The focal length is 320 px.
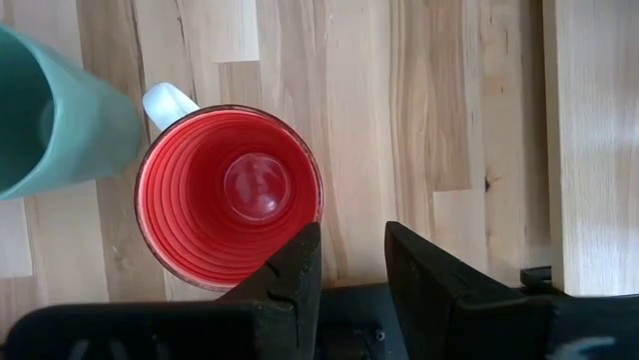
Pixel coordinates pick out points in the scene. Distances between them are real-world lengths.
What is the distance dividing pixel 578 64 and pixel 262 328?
278 mm

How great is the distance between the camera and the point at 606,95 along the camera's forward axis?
0.225 metres

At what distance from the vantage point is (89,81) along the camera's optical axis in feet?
0.609

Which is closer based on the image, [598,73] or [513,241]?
[598,73]

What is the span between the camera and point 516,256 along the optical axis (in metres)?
0.273

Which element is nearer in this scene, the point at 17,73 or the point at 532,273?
the point at 17,73

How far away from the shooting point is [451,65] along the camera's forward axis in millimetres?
261

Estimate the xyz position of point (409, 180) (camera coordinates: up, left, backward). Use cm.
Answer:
(0.1, -6.8, -26.3)

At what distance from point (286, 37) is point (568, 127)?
0.706ft

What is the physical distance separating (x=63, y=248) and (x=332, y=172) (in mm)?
215

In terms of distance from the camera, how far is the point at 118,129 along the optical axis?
20.8 centimetres

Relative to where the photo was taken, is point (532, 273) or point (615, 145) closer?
point (615, 145)

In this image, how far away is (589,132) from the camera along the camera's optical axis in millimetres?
225

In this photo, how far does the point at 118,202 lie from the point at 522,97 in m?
0.334

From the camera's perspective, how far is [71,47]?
238mm

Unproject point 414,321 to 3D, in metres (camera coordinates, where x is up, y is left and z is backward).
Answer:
(-0.034, -0.022, -0.080)

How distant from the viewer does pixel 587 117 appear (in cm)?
22.4

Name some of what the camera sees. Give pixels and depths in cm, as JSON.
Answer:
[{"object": "white handle", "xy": [168, 103], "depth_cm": 16.2}]
